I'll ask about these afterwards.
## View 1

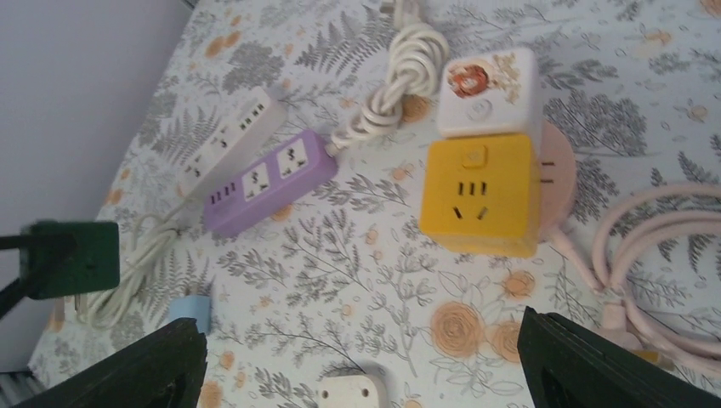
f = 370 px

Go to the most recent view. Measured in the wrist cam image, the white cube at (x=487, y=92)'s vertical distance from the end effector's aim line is 4.0 centimetres up.
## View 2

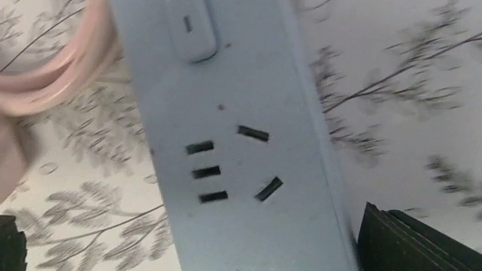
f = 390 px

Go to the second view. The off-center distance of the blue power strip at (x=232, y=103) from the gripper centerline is 0.7 centimetres to the right.
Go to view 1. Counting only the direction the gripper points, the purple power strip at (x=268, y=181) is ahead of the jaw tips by 27.4 centimetres.
